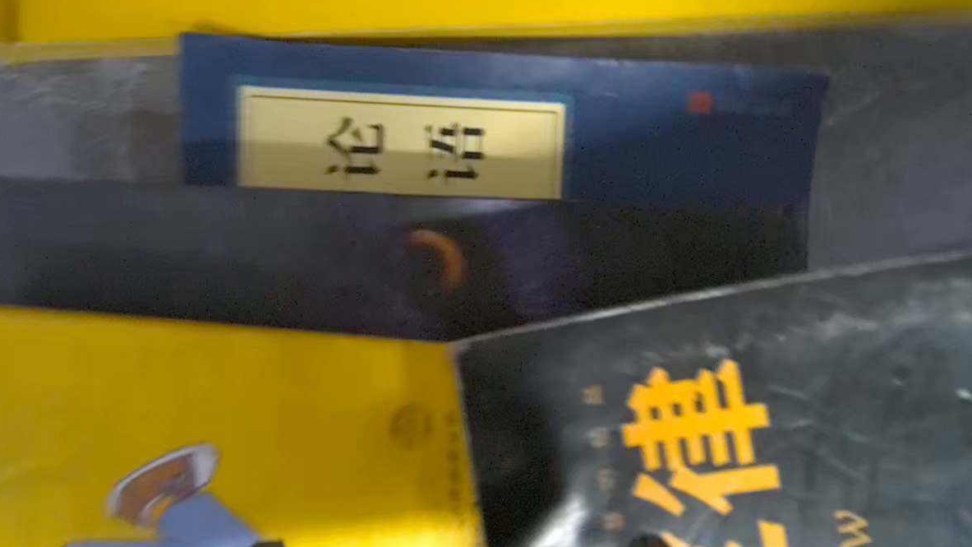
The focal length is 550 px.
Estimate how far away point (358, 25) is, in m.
0.160
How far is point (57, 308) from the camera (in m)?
0.129
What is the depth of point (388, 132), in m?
0.153
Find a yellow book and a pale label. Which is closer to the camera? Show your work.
Yellow book: pixel (158, 456), depth ~ 12.0 cm
Pale label: pixel (500, 133), depth ~ 15.5 cm
Comparison: 12.0 < 15.5
Answer: yellow book
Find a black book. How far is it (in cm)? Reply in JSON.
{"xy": [883, 501], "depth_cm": 12.8}
